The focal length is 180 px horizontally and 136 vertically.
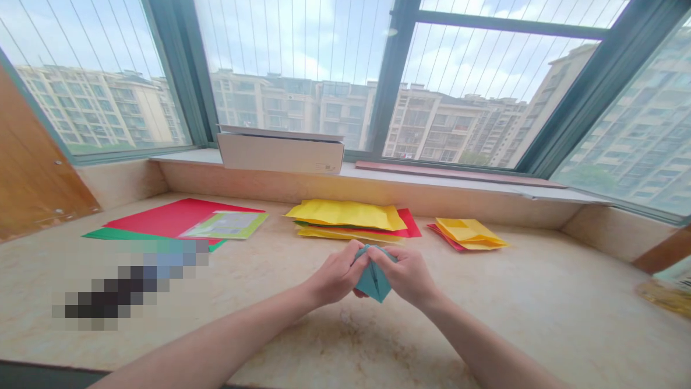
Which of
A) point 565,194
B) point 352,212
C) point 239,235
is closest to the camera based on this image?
point 239,235

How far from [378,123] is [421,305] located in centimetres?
78.9

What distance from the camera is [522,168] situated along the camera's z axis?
2.918 feet

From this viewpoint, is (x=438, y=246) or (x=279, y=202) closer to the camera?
(x=438, y=246)

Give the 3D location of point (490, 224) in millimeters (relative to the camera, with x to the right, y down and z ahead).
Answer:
(528, 143, 661)

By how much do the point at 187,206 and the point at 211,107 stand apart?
21.46 inches

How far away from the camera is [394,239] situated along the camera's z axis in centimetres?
47.0

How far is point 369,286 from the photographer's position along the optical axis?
27.8cm

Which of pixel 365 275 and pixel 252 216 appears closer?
pixel 365 275

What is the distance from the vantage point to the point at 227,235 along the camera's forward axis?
1.496ft

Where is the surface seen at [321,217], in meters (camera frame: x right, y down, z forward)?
(-0.064, 0.082, 0.501)

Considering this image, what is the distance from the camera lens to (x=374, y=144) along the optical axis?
82.0cm

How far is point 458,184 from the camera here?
2.097ft

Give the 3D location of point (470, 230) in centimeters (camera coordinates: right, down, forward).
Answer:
(39.1, 14.8, 56.9)

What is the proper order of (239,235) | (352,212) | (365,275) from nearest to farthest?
(365,275)
(239,235)
(352,212)

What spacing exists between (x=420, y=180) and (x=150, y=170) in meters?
0.913

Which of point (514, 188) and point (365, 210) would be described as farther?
point (514, 188)

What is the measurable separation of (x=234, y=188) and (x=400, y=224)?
588 mm

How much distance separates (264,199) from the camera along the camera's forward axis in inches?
27.52

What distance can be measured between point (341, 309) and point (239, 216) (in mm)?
436

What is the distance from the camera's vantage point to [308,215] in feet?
1.648

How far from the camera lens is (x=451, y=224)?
58.6 centimetres

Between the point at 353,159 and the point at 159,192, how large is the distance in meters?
0.745
